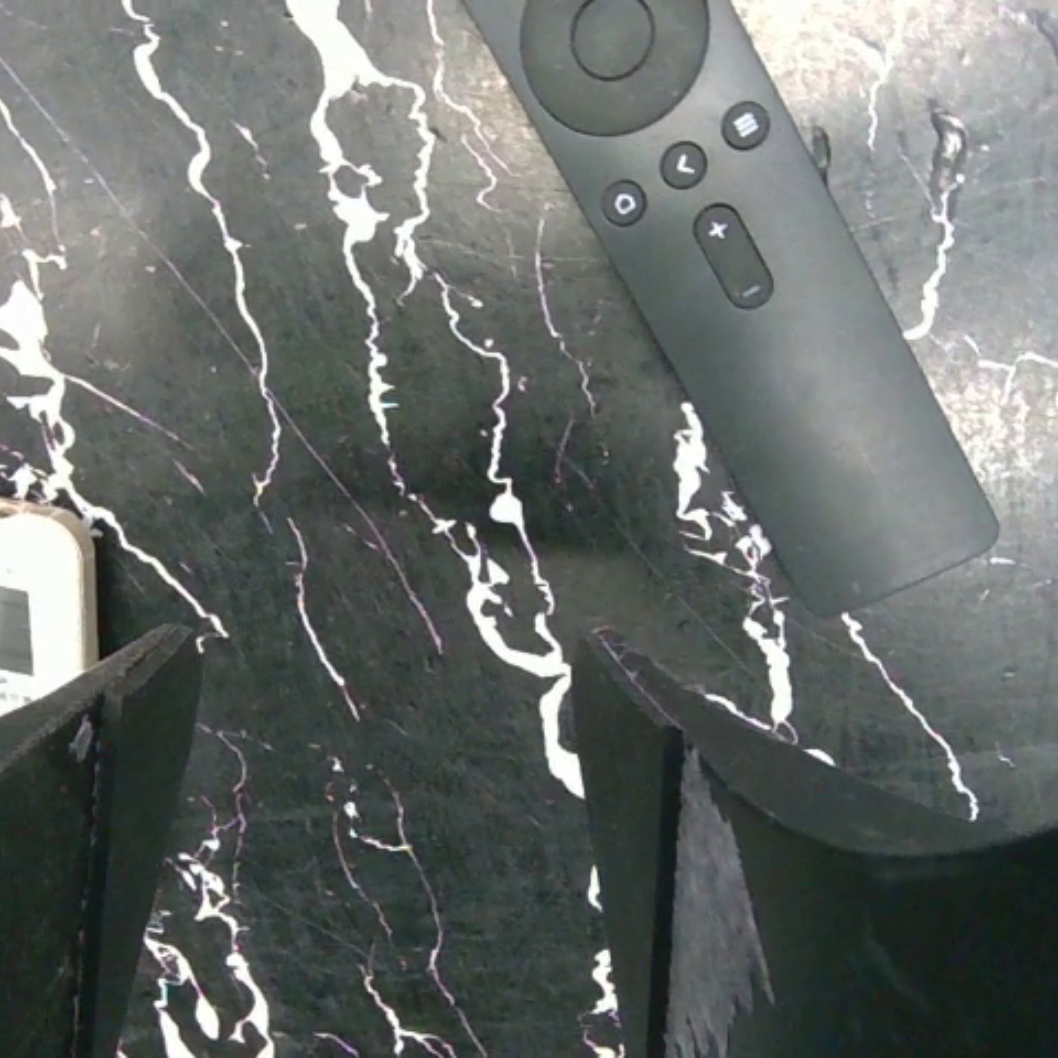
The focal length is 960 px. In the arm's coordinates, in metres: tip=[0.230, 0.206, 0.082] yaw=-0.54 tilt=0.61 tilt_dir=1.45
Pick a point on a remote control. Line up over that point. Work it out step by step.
Remote control: at (638, 78)
Spot straight below the gripper: (475, 519)
Offset right in the image ≈ 0.031 m
Offset up in the image ≈ 0.088 m
Image right, in the arm's axes = (cos(yaw), sin(yaw)) = (cos(-0.54), sin(-0.54)) = (0.858, -0.514)
Image up, in the arm's axes = (-sin(yaw), cos(yaw)) = (0.514, 0.858)
Move = offset right × image right + offset up × image up = 0.031 × (0.858, -0.514) + 0.088 × (0.514, 0.858) = (0.072, 0.060) m
Goal = tip + move = (0.230, 0.206) + (0.072, 0.060) = (0.302, 0.266) m
Length of the move = √(0.072² + 0.060²) = 0.094 m
Lined up already (within 0.02 m)? 0.094 ≥ 0.02, so no
